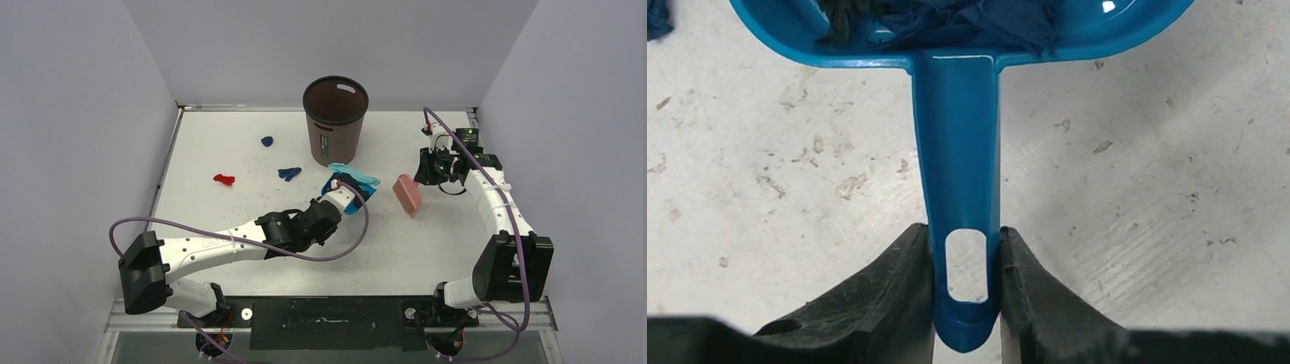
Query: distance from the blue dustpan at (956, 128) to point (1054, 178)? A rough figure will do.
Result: ~6 inches.
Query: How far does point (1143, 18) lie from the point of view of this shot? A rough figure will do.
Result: ~4 inches.
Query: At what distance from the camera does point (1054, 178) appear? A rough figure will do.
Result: ~11 inches.
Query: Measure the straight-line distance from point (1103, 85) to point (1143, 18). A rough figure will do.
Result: ~6 inches.
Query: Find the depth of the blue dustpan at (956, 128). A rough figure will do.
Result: ~5 inches.
